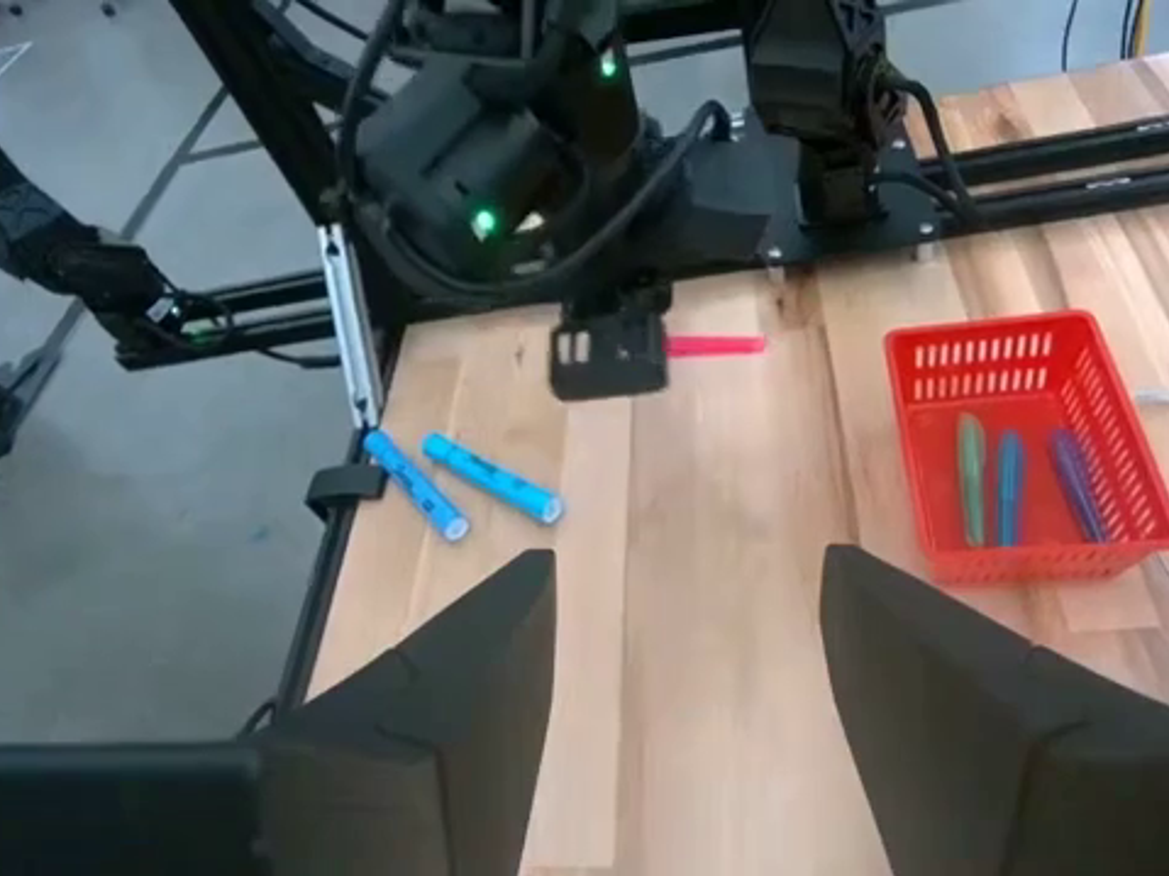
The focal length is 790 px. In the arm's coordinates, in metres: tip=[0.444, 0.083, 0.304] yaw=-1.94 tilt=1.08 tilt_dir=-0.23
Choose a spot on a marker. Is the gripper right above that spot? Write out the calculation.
Marker: pixel (472, 467)
Where the gripper would land: below the image
Error right in the image ≈ -0.188 m
Error up in the image ≈ 0.279 m
Image right, in the arm's axes = (cos(yaw), sin(yaw)) = (cos(-1.94), sin(-1.94)) = (-0.361, -0.933)
Image up, in the arm's axes = (-sin(yaw), cos(yaw)) = (0.933, -0.361)
Move = error right × image right + error up × image up = -0.188 × (-0.361, -0.933) + 0.279 × (0.933, -0.361) = (0.328, 0.075) m
Goal = tip + move = (0.444, 0.083) + (0.328, 0.075) = (0.772, 0.158) m
Length of the move = √(0.328² + 0.075²) = 0.336 m
Lined up (within 0.02 m)? 0.336 ≥ 0.02, so no
